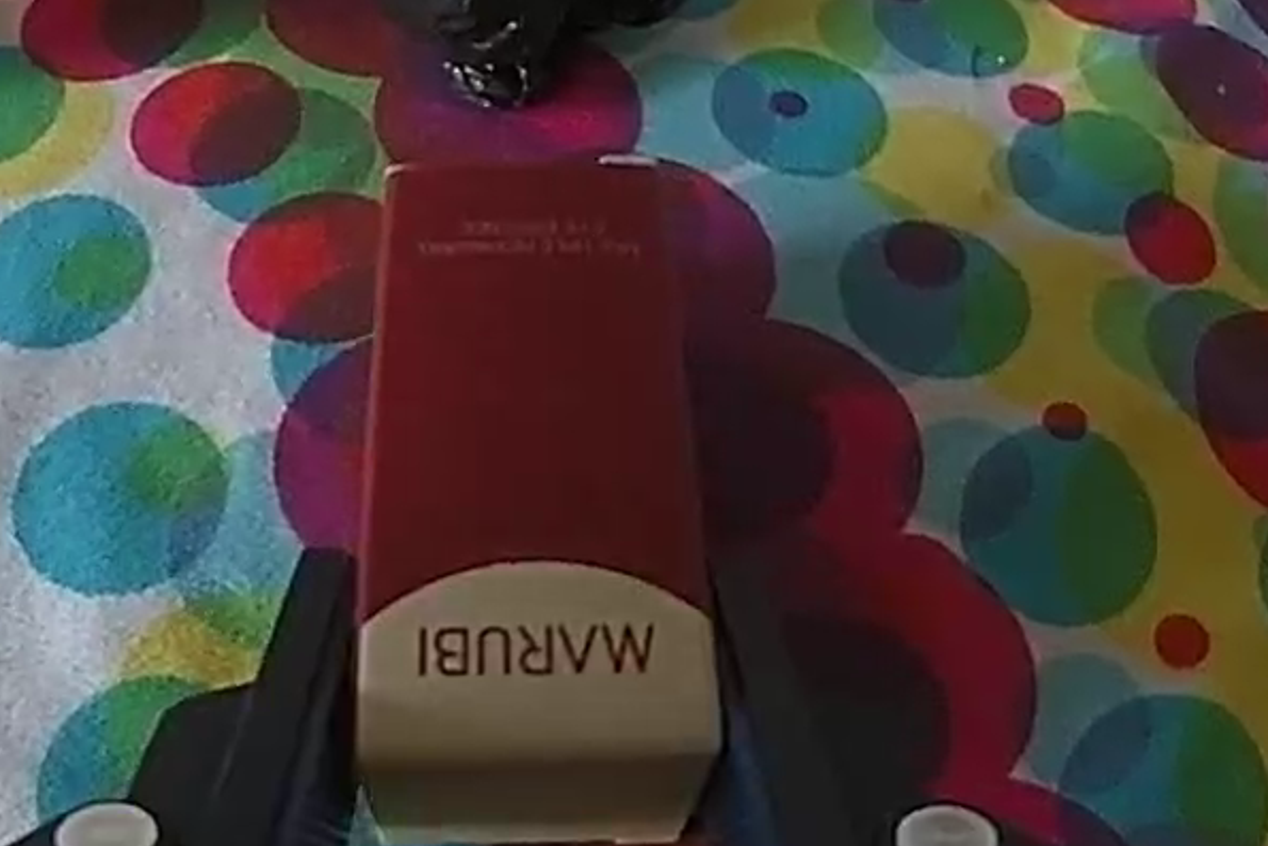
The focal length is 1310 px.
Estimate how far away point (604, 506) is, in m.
0.107
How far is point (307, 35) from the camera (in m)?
0.187
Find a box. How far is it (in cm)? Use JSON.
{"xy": [538, 678], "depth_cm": 9.7}
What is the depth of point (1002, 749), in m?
0.120
